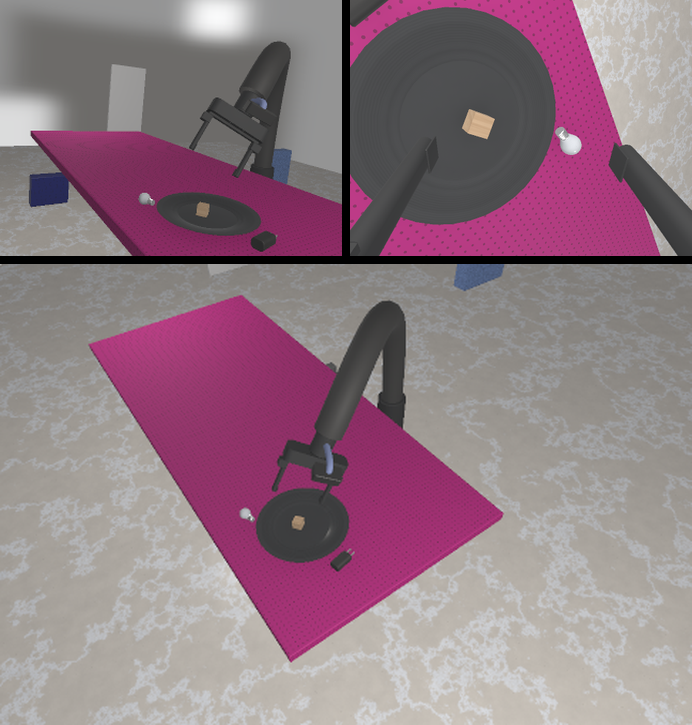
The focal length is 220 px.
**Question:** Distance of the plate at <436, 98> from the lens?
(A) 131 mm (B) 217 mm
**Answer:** (B) 217 mm

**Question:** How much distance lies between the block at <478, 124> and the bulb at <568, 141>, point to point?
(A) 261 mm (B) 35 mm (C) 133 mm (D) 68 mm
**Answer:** (C) 133 mm

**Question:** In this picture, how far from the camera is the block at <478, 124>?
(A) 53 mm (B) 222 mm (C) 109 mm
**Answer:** (B) 222 mm

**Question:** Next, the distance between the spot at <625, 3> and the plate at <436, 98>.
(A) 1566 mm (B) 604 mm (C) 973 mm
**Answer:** (A) 1566 mm

